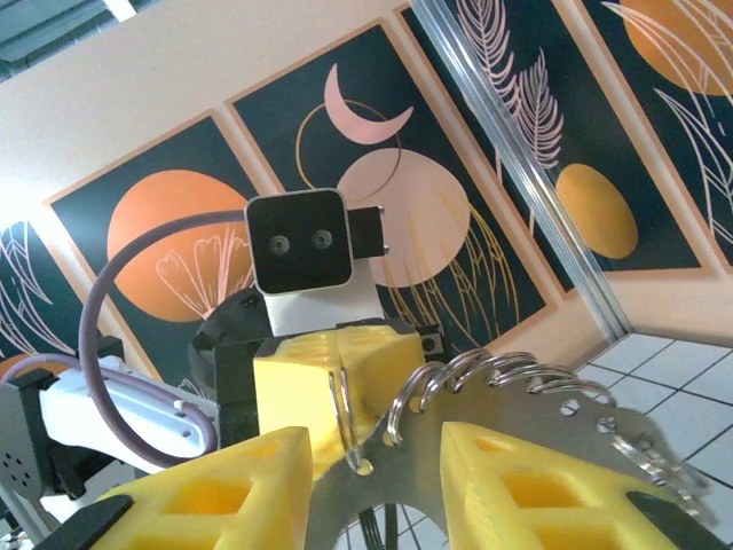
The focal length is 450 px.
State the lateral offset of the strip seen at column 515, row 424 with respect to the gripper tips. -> right by 1.4 inches
